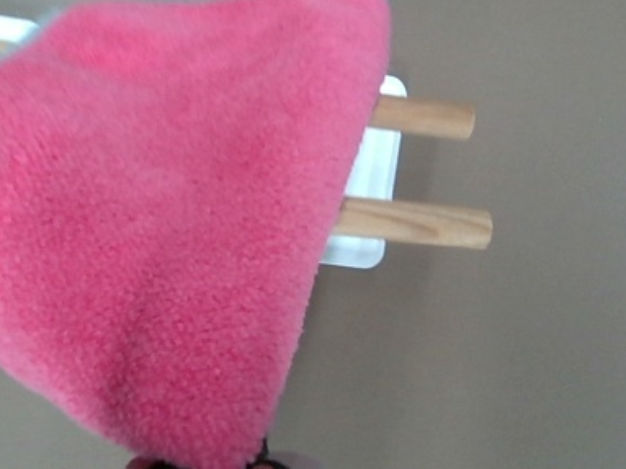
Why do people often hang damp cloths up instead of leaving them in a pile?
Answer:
Hanging them lets air reach more of the fabric, so they dry faster and are less likely to smell musty.
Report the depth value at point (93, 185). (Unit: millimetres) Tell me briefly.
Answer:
The range from the camera to point (93, 185) is 159 mm.
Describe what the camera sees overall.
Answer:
A bright pink cloth fills much of the left side, draped over a pair of wooden rods and a white object with rounded corners. The rods' ends stick out to the right over a plain grey-brown surface. Part of something dark and red shows at the bottom edge, and a bit of another white object is at the top left.
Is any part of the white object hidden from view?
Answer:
Yes, part of it is covered.
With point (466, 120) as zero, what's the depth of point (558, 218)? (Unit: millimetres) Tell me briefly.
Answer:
Point (558, 218) is farther from the camera than point (466, 120) by 127 mm.
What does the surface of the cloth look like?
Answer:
It has a soft, fuzzy pile, like fleece or plush.
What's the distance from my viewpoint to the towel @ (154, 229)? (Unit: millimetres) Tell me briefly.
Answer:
The towel @ (154, 229) is at a depth of 159 mm.
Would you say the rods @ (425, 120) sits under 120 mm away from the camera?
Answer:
no
